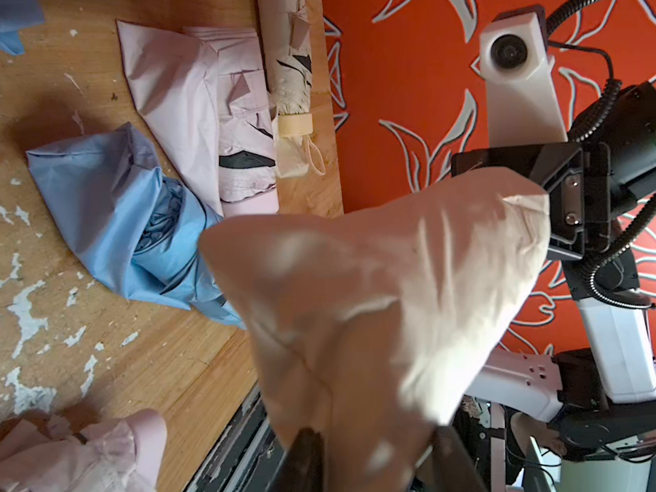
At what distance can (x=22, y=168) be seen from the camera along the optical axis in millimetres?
227

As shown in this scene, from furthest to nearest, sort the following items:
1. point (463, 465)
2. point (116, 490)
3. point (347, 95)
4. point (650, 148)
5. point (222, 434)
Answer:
point (347, 95)
point (222, 434)
point (650, 148)
point (116, 490)
point (463, 465)

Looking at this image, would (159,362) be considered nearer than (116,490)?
No

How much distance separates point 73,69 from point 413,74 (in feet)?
1.894

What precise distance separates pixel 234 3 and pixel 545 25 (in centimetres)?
30.2

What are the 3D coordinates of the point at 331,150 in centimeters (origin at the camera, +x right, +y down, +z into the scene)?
(0.9, -15.3, 68.5)

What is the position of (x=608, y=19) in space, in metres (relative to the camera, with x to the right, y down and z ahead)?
(0.445, -0.337, 0.575)

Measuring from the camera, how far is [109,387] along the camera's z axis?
0.284 m

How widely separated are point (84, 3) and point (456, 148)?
610mm

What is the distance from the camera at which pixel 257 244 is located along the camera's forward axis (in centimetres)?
9.6

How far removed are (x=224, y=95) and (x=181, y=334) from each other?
182 mm

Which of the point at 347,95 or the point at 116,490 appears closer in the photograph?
the point at 116,490

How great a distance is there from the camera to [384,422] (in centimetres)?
8.8

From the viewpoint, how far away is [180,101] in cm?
28.8

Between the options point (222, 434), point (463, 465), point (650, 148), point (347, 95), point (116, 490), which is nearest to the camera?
point (463, 465)

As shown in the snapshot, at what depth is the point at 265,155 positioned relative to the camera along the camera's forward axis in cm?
37.3

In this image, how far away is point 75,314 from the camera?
25.9 cm

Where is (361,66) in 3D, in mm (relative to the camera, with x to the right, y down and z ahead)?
(65, -310, 726)

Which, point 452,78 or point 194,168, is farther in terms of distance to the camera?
point 452,78

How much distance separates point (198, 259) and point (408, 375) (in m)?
0.222

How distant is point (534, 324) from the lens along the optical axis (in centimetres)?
81.0

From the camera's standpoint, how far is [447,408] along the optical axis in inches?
3.70

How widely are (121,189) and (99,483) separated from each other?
0.133 m
